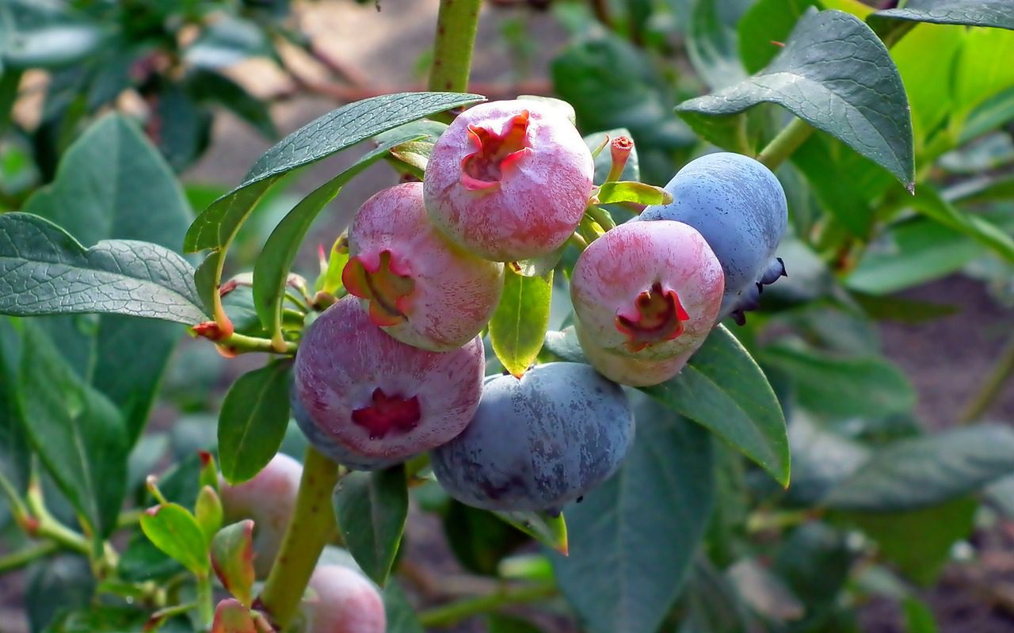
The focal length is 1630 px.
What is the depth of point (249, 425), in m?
0.147
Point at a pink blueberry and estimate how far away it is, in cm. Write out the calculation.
Position in the image: (383, 386)
Edge pixels: (296, 361), (473, 412)
Size in pixels = √((473 − 296)² + (412 − 361)²) = 184 px
Real size ≈ 1.5 cm
Depth = focal length × real size / size in pixels = 1630 × 1.5 / 184 = 13.3 cm
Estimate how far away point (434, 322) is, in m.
0.123
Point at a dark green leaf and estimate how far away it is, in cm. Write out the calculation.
Position in the image: (314, 151)
Edge pixels: (184, 245), (474, 94)
Size in pixels = √((474 − 184)² + (245 − 94)²) = 327 px
Real size ≈ 2.5 cm
Depth = focal length × real size / size in pixels = 1630 × 2.5 / 327 = 12.5 cm
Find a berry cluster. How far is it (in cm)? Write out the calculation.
Position in the image: (455, 291)
Edge pixels: (300, 421), (775, 181)
Size in pixels = √((775 − 300)² + (421 − 181)²) = 532 px
Real size ≈ 4.1 cm
Depth = focal length × real size / size in pixels = 1630 × 4.1 / 532 = 12.6 cm
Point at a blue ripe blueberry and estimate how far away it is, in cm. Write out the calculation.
Position in the image: (538, 440)
Edge pixels: (440, 482), (627, 402)
Size in pixels = √((627 − 440)² + (482 − 402)²) = 203 px
Real size ≈ 1.7 cm
Depth = focal length × real size / size in pixels = 1630 × 1.7 / 203 = 13.7 cm
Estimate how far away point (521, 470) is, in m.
0.134
